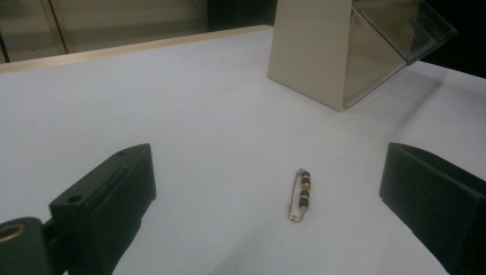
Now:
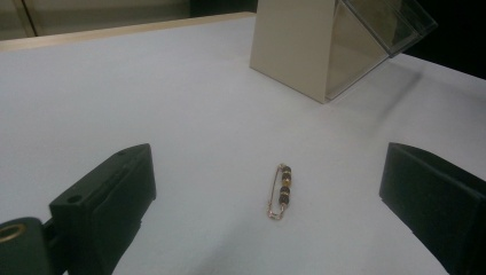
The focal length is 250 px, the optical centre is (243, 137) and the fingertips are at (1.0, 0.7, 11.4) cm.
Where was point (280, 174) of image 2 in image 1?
[299, 178]
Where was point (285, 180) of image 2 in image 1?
[305, 184]
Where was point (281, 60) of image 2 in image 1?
[298, 70]
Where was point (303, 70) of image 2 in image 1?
[320, 79]
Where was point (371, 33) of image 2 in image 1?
[388, 42]
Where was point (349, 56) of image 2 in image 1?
[365, 65]
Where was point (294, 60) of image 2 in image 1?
[311, 69]
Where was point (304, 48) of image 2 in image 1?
[321, 58]
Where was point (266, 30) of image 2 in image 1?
[284, 42]
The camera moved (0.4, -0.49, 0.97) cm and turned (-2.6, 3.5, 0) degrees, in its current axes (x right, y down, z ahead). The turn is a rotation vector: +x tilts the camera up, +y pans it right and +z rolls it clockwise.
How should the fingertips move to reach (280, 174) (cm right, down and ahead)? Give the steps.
In image 1: (299, 178)
Lens distortion: small
Corrected for the turn = (299, 178) rotated by (2.6, -3.5, 0) degrees = (283, 166)
Shift in y = 166 - 174 = -8 px, too small to triangulate
Estimated depth ≈ 21.0 cm
Right of the camera = (x - centre x) * depth / focal length = (280 - 243) * 21.0 / 250 = 3.1 cm
Down from the camera = (y - centre y) * depth / focal length = (174 - 137) * 21.0 / 250 = 3.1 cm
From the fingertips = (right, down, depth) - fingertips = (3.1, 3.1, 21.0) - (1.0, 0.7, 11.4) = (2.1, 2.4, 9.6) cm
Between the fingers? no
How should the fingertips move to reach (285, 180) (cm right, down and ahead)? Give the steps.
In image 1: (305, 184)
Lens distortion: small
Corrected for the turn = (305, 184) rotated by (2.6, -3.5, 0) degrees = (289, 172)
Shift in y = 172 - 180 = -8 px, too small to triangulate
Estimated depth ≈ 19.9 cm
Right of the camera = (x - centre x) * depth / focal length = (285 - 243) * 19.9 / 250 = 3.3 cm
Down from the camera = (y - centre y) * depth / focal length = (180 - 137) * 19.9 / 250 = 3.4 cm
From the fingertips = (right, down, depth) - fingertips = (3.3, 3.4, 19.9) - (1.0, 0.7, 11.4) = (2.3, 2.7, 8.5) cm
Between the fingers? no
